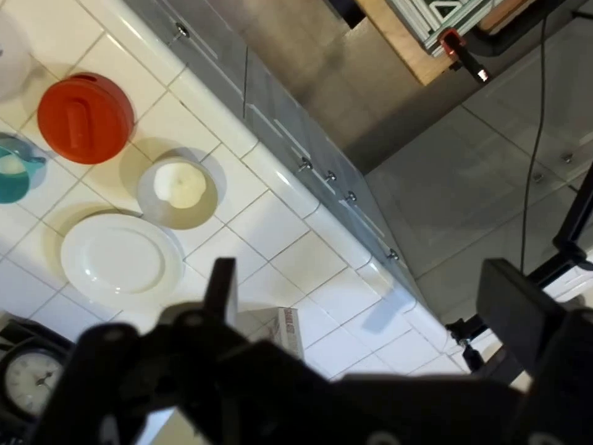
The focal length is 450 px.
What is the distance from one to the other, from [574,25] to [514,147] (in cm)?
53.4

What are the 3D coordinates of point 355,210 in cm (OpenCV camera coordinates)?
(13.7, -2.8, 106.6)

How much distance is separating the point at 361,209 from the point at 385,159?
2.291ft

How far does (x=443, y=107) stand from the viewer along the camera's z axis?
1.704m

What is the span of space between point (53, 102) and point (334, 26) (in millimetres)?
1149

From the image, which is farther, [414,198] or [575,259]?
[414,198]

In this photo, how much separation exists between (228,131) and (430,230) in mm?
766

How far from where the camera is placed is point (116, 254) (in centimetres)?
77.6

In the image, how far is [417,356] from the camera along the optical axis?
3.280 feet

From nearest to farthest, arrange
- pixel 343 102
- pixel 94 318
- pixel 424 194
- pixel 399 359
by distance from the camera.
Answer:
pixel 94 318 < pixel 399 359 < pixel 424 194 < pixel 343 102

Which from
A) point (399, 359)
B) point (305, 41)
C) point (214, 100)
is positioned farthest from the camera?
point (305, 41)

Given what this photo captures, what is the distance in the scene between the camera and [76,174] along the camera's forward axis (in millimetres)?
703

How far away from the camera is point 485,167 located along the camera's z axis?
4.295 ft

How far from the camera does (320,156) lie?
118.2cm

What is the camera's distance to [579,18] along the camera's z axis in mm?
1474

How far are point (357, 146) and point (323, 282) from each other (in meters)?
0.988

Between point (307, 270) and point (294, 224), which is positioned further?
point (307, 270)

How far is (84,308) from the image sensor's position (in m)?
0.847

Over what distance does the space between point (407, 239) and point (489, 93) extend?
2.080 feet

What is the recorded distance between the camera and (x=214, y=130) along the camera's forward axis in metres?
0.696

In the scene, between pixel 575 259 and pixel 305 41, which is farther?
pixel 305 41

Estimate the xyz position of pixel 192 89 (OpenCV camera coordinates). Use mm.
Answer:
(-153, -196, 660)

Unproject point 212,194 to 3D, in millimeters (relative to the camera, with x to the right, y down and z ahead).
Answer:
(-134, -44, 719)
